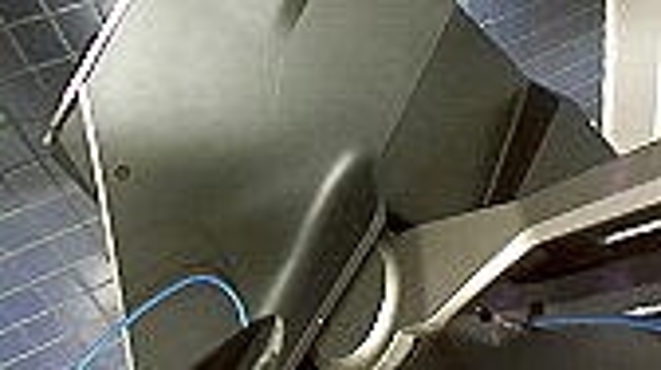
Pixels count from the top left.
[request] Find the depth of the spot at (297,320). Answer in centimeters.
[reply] 29.6 centimeters.
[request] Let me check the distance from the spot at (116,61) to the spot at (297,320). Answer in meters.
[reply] 0.234 meters.
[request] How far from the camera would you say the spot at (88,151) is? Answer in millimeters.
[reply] 237 millimeters.
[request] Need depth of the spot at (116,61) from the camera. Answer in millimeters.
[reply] 227 millimeters.
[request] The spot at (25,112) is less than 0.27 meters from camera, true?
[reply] No.
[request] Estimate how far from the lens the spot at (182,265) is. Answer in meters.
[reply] 0.267 meters.
